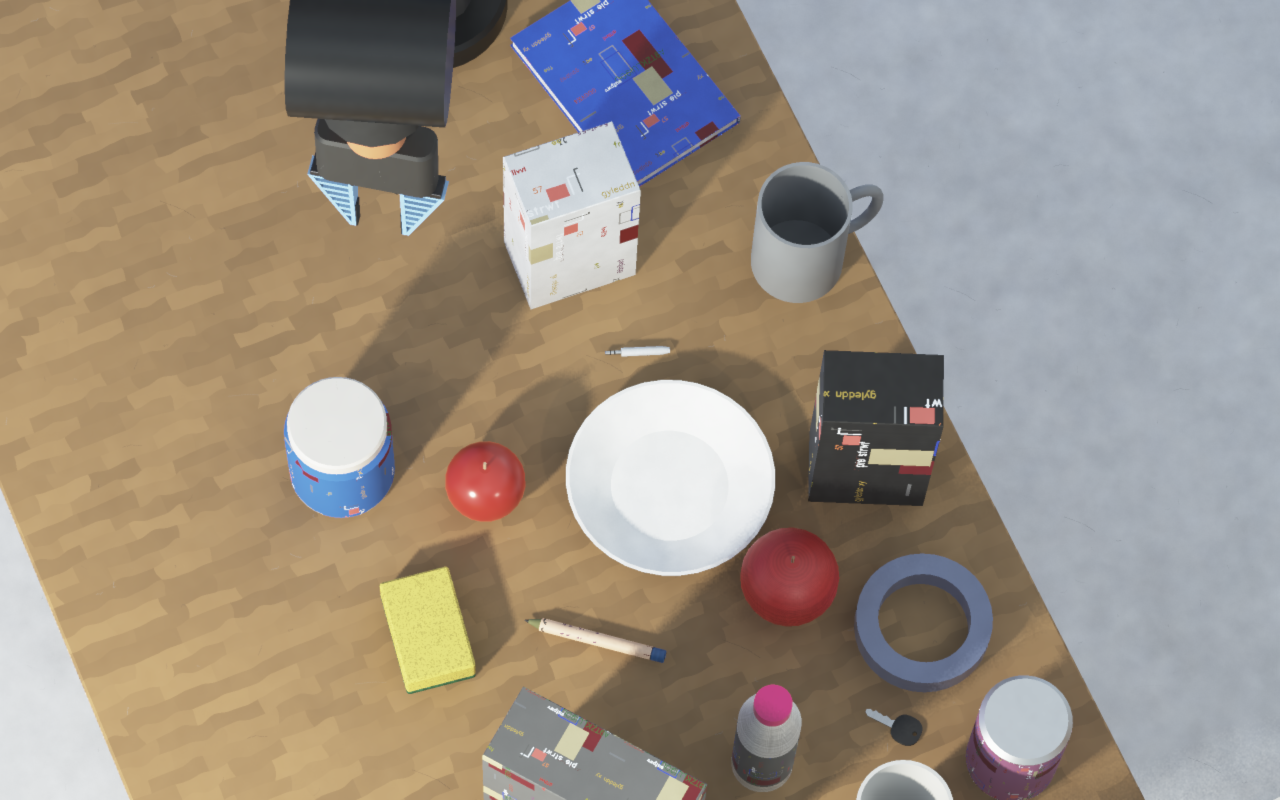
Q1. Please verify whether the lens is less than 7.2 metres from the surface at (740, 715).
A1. Yes

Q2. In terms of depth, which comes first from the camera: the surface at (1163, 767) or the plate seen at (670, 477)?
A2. The plate seen at (670, 477)

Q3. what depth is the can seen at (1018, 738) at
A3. Approximately 3.12 metres

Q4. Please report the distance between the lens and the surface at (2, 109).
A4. Approximately 3.42 metres

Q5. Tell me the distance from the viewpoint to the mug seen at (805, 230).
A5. Approximately 3.40 metres

